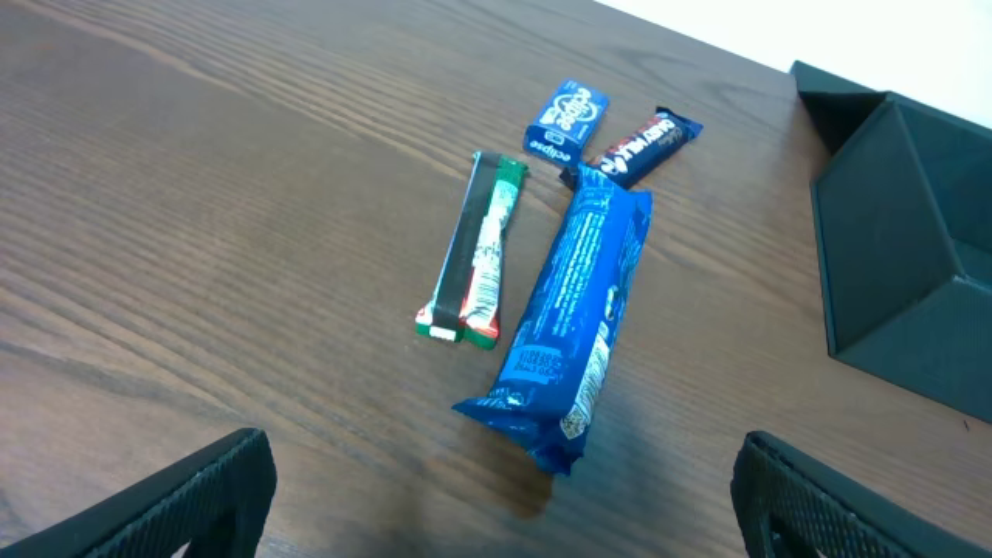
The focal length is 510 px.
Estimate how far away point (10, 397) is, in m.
0.190
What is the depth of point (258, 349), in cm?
22.2
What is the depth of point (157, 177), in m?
0.269
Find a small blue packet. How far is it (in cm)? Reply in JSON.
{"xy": [563, 126], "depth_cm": 33.8}
